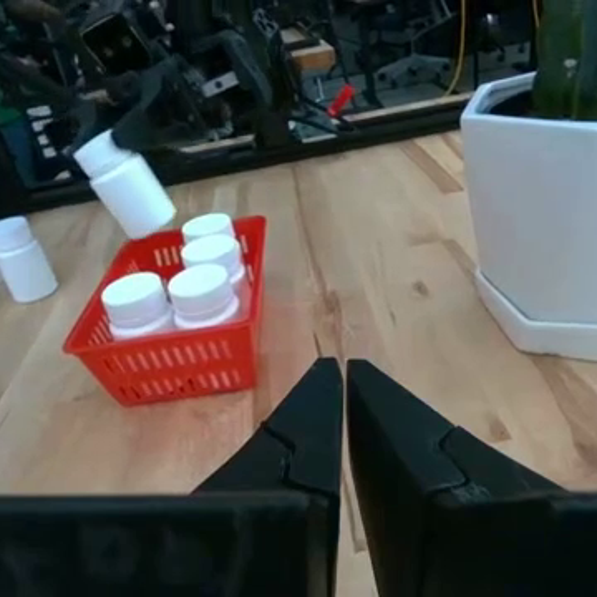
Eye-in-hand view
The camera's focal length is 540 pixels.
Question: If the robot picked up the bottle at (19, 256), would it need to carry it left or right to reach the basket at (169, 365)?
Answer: Right.

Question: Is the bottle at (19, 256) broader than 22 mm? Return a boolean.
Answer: True

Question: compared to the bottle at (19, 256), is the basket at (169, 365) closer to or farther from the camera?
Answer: Closer.

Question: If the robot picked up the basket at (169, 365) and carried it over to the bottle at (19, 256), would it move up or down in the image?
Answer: Up.

